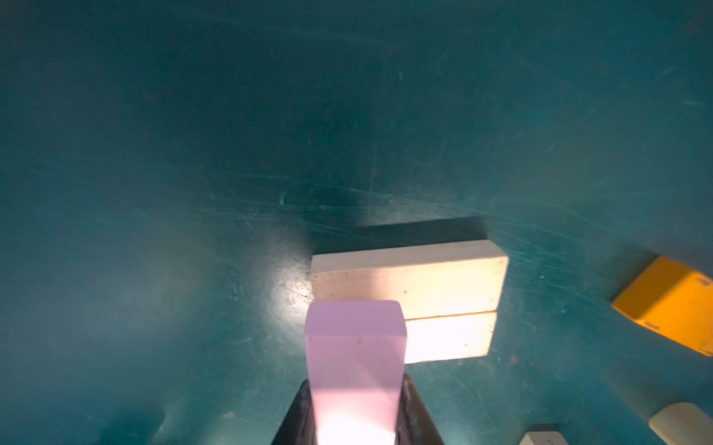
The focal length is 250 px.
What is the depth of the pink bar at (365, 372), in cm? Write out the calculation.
True size ≈ 2.9 cm
Opposite edges: (308, 372), (403, 372)
Size in pixels = 403 − 308 = 95 px
Distance from the camera = focal length × true size ÷ size in pixels = 250 × 2.9 ÷ 95 = 7.6 cm
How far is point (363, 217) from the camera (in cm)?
10.2
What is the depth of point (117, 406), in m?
0.14
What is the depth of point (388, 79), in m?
0.08
